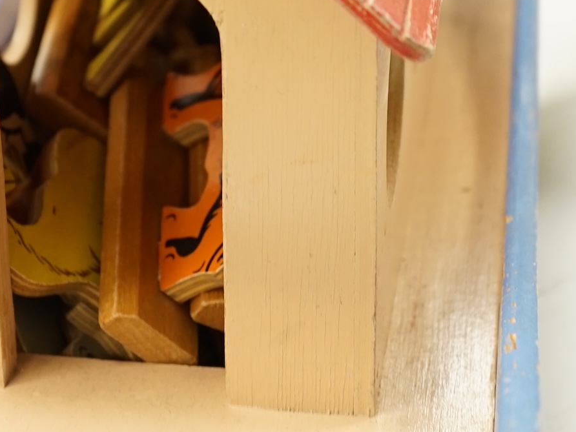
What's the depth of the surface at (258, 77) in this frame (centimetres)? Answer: 55.5 cm
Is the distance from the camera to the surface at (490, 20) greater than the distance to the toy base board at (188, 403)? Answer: Yep
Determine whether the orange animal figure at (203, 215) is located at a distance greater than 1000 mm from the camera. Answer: Nope
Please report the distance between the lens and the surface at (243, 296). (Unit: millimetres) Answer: 579 mm
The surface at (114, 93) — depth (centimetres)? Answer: 70.4 cm
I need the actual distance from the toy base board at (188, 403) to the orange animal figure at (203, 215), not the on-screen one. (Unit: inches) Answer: 2.3 in
